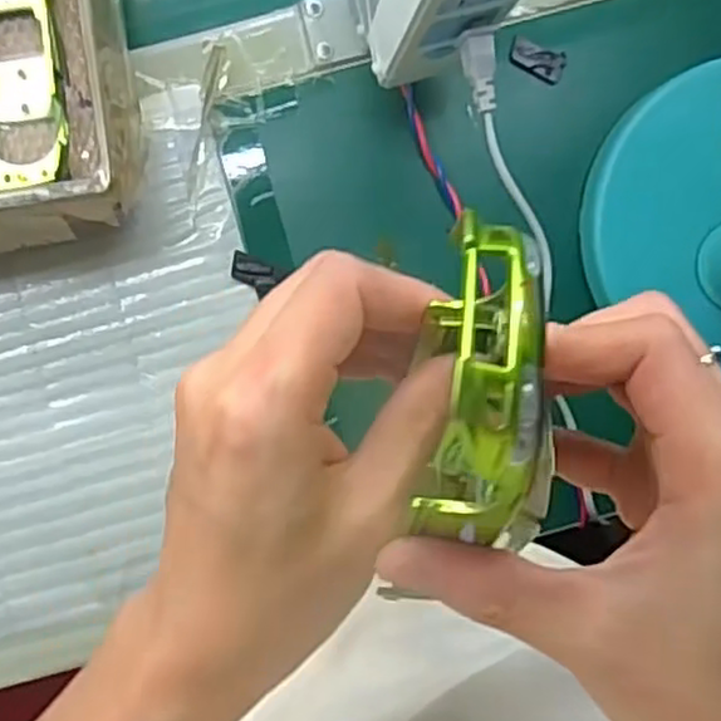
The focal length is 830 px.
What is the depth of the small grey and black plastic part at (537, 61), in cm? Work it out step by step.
Opposite edges: (508, 52), (564, 72)
Physical size ≈ 3.5 cm
Size in pixels = √((564 - 508)² + (72 - 52)²) = 59 px
Depth = focal length × physical size / size in pixels = 830 × 3.5 / 59 = 49.2 cm
